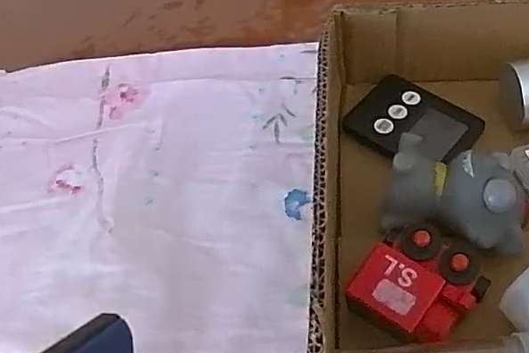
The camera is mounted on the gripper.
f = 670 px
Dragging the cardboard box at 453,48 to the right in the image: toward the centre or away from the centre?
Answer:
away from the centre
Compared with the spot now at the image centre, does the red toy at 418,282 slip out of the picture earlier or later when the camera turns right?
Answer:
later
